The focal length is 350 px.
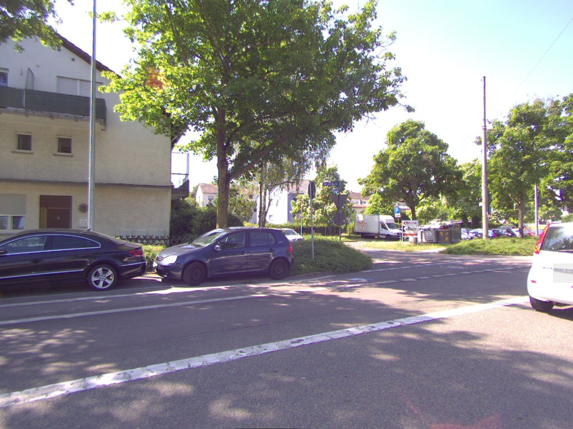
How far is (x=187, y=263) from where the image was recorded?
29.7ft

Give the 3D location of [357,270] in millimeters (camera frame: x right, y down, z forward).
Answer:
(2406, 1842, 12065)

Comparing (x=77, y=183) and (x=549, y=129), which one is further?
(x=549, y=129)

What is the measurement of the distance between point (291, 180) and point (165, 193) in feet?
26.2

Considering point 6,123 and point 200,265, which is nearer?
point 200,265

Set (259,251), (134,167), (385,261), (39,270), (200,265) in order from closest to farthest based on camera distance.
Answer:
1. (39,270)
2. (200,265)
3. (259,251)
4. (385,261)
5. (134,167)

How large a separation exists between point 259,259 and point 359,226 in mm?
39714

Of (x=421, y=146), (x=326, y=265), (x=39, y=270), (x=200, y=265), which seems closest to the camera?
(x=39, y=270)

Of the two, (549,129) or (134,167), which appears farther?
(549,129)

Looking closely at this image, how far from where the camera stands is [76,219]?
53.6 ft

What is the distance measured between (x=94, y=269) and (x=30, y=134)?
11337 millimetres

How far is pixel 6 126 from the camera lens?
15.2m

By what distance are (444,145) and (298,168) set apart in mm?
15811

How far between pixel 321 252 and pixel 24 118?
46.9 feet

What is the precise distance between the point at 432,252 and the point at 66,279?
17.6 meters

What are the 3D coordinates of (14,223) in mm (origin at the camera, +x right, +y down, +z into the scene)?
(-12450, 413, 15602)

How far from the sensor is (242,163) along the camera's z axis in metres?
15.2

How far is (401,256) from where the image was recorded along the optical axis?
17155mm

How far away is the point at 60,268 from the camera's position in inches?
301

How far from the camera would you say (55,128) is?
16044 mm

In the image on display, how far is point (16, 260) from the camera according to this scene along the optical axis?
7168 millimetres

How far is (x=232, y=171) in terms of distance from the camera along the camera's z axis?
43.0 feet

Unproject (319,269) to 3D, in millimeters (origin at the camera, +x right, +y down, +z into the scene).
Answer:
(1090, 1741, 11669)
